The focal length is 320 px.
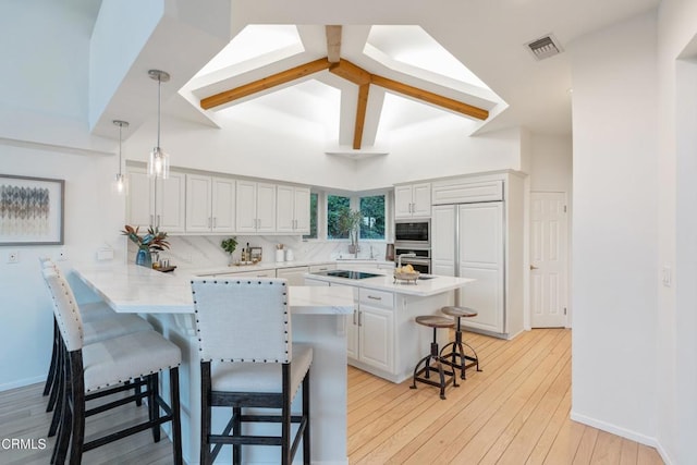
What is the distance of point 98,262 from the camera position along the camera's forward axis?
3195mm

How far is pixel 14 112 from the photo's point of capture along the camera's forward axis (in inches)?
108

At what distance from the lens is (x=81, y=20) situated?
3.09 meters

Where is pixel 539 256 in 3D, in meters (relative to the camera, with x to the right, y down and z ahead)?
(2.79, 0.35, 4.70)

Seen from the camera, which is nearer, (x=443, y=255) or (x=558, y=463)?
(x=558, y=463)

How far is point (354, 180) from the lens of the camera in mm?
6180

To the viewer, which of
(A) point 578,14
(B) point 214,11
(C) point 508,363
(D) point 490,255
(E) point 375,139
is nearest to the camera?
(B) point 214,11

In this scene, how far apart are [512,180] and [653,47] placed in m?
2.34

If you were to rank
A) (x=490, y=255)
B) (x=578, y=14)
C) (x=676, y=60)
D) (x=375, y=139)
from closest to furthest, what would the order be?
(x=676, y=60) → (x=578, y=14) → (x=490, y=255) → (x=375, y=139)

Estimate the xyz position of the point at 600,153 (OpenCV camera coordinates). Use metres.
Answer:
(1.79, -0.56, 2.29)

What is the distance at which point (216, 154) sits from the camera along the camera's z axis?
4359 mm

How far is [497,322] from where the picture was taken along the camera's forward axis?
430cm

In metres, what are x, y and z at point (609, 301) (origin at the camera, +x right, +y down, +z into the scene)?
(1.81, 0.48, 2.24)

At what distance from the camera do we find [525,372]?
3.23 m

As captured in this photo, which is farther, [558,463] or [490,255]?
[490,255]

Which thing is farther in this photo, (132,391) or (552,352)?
(552,352)

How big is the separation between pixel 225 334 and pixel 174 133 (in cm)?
354

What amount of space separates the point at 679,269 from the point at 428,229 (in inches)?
130

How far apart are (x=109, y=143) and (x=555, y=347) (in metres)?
5.51

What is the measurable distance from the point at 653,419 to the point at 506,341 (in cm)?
213

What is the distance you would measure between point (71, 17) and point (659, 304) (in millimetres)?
5320

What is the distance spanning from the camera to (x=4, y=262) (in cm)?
280

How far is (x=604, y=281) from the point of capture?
2.26 meters
